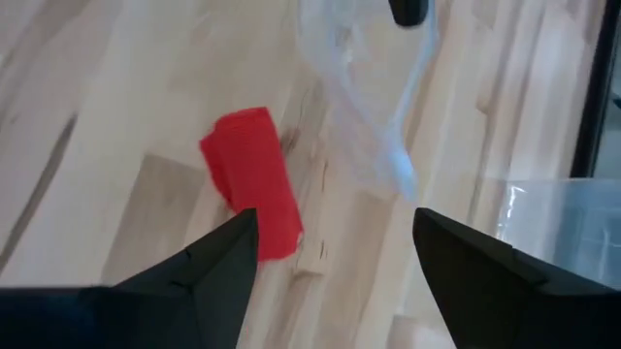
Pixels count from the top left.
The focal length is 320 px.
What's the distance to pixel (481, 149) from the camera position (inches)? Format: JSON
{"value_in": 15}
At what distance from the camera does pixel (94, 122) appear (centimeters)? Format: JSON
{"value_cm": 21}
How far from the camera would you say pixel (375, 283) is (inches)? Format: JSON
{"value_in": 12}
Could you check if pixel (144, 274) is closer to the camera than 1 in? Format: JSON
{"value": false}
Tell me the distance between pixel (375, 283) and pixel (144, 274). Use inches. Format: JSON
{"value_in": 11}
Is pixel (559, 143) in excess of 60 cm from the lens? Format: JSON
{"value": false}
